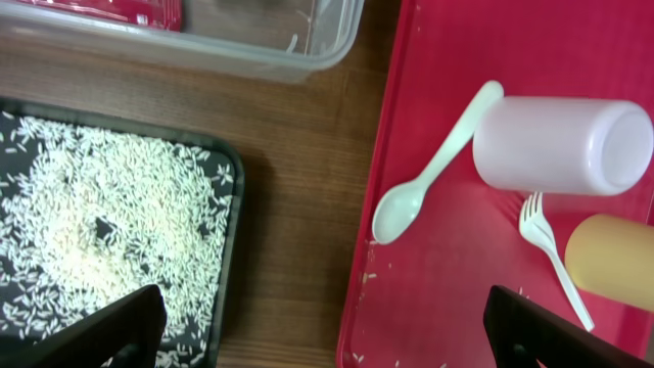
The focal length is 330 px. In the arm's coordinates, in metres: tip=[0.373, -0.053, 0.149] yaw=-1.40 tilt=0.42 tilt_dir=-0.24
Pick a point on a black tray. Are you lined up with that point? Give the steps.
Black tray: at (18, 107)
Spot straight below the gripper: (288, 214)
Error right in the picture ≈ -0.173 m
Error up in the picture ≈ 0.073 m
Picture right, in the arm's axes = (cos(yaw), sin(yaw)) = (cos(-1.40), sin(-1.40)) = (0.170, -0.985)
Picture up, in the arm's axes = (-sin(yaw), cos(yaw)) = (0.985, 0.170)
Move = error right × picture right + error up × picture up = -0.173 × (0.170, -0.985) + 0.073 × (0.985, 0.170) = (0.042, 0.183) m
Goal = tip + move = (0.373, -0.053) + (0.042, 0.183) = (0.415, 0.130) m
Distance to move = √(0.042² + 0.183²) = 0.188 m
Lined up (within 0.02 m)? 0.188 ≥ 0.02, so no
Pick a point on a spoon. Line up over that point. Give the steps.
Spoon: at (401, 203)
Spot straight below the gripper: (288, 214)
Error right in the picture ≈ 0.087 m
Error up in the picture ≈ 0.008 m
Picture right, in the arm's axes = (cos(yaw), sin(yaw)) = (cos(-1.40), sin(-1.40)) = (0.170, -0.985)
Picture up, in the arm's axes = (-sin(yaw), cos(yaw)) = (0.985, 0.170)
Move = error right × picture right + error up × picture up = 0.087 × (0.170, -0.985) + 0.008 × (0.985, 0.170) = (0.023, -0.084) m
Goal = tip + move = (0.373, -0.053) + (0.023, -0.084) = (0.396, -0.137) m
Distance to move = √(0.023² + (-0.084)²) = 0.087 m
Lined up before moving (within 0.02 m)? 0.087 ≥ 0.02, so no
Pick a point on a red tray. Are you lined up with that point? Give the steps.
Red tray: at (559, 47)
Spot straight below the gripper: (288, 214)
Error right in the picture ≈ 0.230 m
Error up in the picture ≈ 0.140 m
Picture right, in the arm's axes = (cos(yaw), sin(yaw)) = (cos(-1.40), sin(-1.40)) = (0.170, -0.985)
Picture up, in the arm's axes = (-sin(yaw), cos(yaw)) = (0.985, 0.170)
Move = error right × picture right + error up × picture up = 0.230 × (0.170, -0.985) + 0.140 × (0.985, 0.170) = (0.177, -0.203) m
Goal = tip + move = (0.373, -0.053) + (0.177, -0.203) = (0.550, -0.256) m
Distance to move = √(0.177² + (-0.203)²) = 0.269 m
Lined up (within 0.02 m)? 0.269 ≥ 0.02, so no
